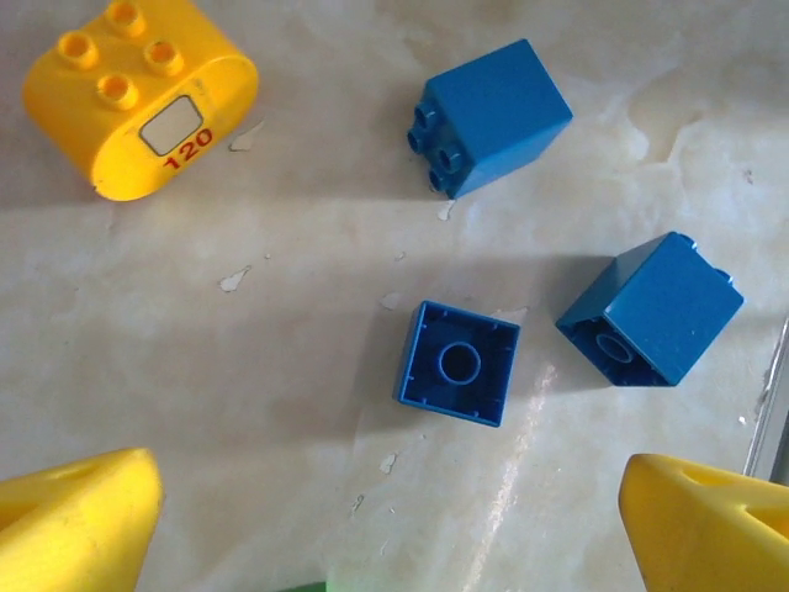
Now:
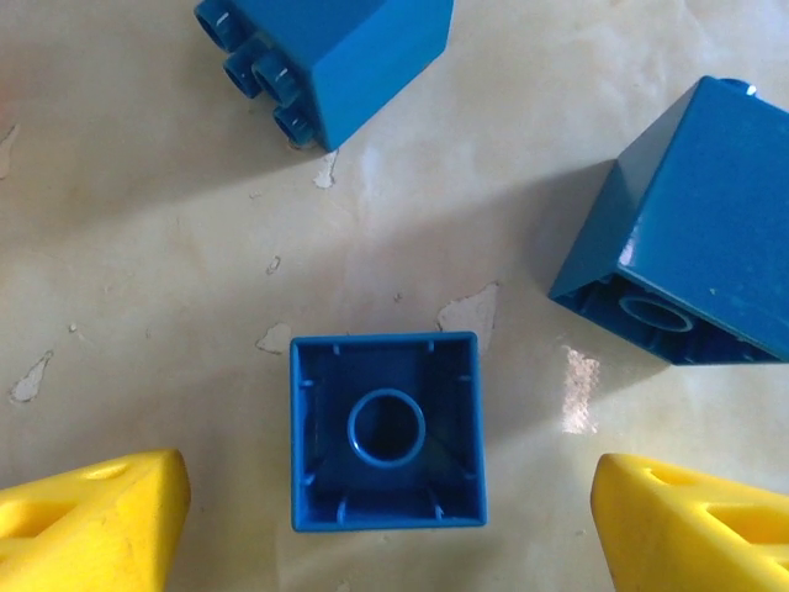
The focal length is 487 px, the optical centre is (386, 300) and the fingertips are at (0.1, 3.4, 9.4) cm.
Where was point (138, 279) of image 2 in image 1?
[315, 239]
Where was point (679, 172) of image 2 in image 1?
[647, 275]
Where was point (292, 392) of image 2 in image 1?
[416, 327]
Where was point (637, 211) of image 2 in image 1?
[621, 288]
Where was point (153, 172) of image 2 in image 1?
[341, 177]
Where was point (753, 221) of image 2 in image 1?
[676, 311]
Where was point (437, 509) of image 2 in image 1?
[475, 412]
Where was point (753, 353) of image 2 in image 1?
[658, 379]
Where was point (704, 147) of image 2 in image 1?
[662, 267]
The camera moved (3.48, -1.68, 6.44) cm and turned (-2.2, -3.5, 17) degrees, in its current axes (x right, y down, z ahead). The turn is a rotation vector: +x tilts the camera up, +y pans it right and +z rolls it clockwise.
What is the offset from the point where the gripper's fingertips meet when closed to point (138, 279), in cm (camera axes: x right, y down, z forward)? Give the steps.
Match in image 1: (315, 239)
Lens distortion: small
Without the rotation = (315, 239) rotated by (2.2, 3.5, -17) degrees = (327, 240)
Parallax in x = 327 - 138 = 189 px
Pixels from centre = 327 - 386 = -59 px
Depth = (focal length * move right - pixels from centre * move ahead) / parallax = (487 * 3.48 - (-59) * 6.44) / 189 = (1694.76 - (-379.96)) / 189 = 2074.72 / 189 = 11.0 cm
Right of the camera = (x - centre x) * depth / focal length = (138 - 386) * 11.0 / 487 = -5.6 cm
Down from the camera = (y - centre y) * depth / focal length = (279 - 300) * 11.0 / 487 = -0.5 cm
Offset = (right, down, depth) - fingertips = (-5.6, -0.5, 11.0) - (0.1, 3.4, 9.4) = (-5.7, -3.9, 1.6) cm
Between the fingers? no
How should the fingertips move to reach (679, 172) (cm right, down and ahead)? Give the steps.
Match in image 1: (647, 275)
Lens distortion: small
Without the rotation = (647, 275) rotated by (2.2, 3.5, -17) degrees = (665, 172)
Parallax in x = 665 - 679 = -14 px
Pixels from centre = 665 - 386 = 279 px
Depth = (focal length * move right - pixels from centre * move ahead) / parallax = (487 * 3.48 - 279 * 6.44) / (-14) = (1694.76 - 1796.76) / (-14) = -102 / (-14) = 7.3 cm
Right of the camera = (x - centre x) * depth / focal length = (679 - 386) * 7.3 / 487 = 4.4 cm
Down from the camera = (y - centre y) * depth / focal length = (172 - 300) * 7.3 / 487 = -1.9 cm
Offset = (right, down, depth) - fingertips = (4.4, -1.9, 7.3) - (0.1, 3.4, 9.4) = (4.3, -5.3, -2.1) cm
Between the fingers? no
